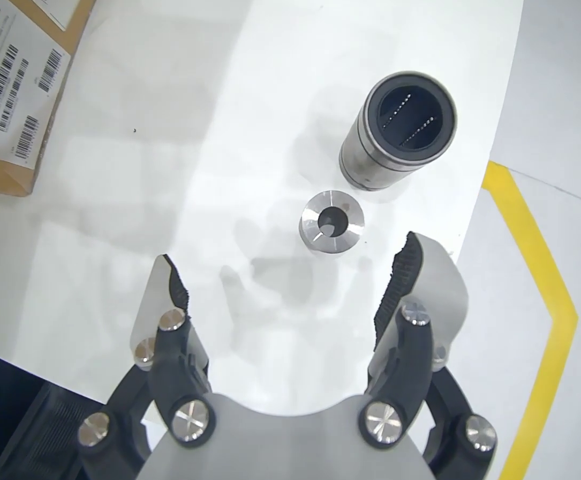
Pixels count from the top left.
As the crow flies, the small steel sleeve at (331, 227) to the spot at pixel (495, 392) is 40.2 inches.
Along the optical axis, the small steel sleeve at (331, 227) is offset behind the spot at pixel (444, 304) by 2.8 inches.
Between the spot at pixel (96, 221) and the spot at pixel (451, 281), the one lying at greater depth is the spot at pixel (96, 221).
The depth at the spot at pixel (495, 392) is 30.0 inches.
The depth at the spot at pixel (324, 320) is 7.9 inches.
Between the spot at pixel (542, 232) and the spot at pixel (465, 410), the one that comes first in depth is the spot at pixel (465, 410).
